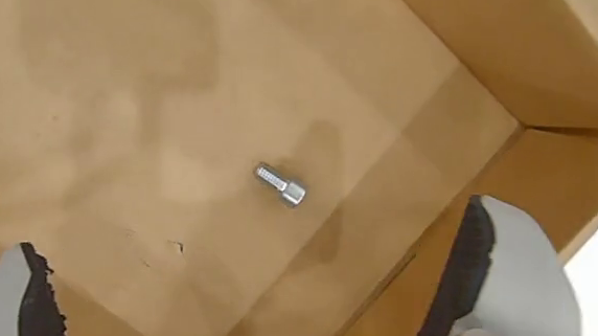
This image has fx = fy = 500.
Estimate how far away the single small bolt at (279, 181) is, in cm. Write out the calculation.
True span ~ 2.3 cm
Opposite edges: (259, 164), (302, 201)
Apparent span = sqrt((302 - 259)**2 + (201 - 164)**2) = 57 px
Depth = focal length * true span / apparent span = 500 * 2.3 / 57 = 20.2 cm
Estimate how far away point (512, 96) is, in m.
0.201
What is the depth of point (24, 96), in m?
0.189
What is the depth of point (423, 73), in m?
0.204
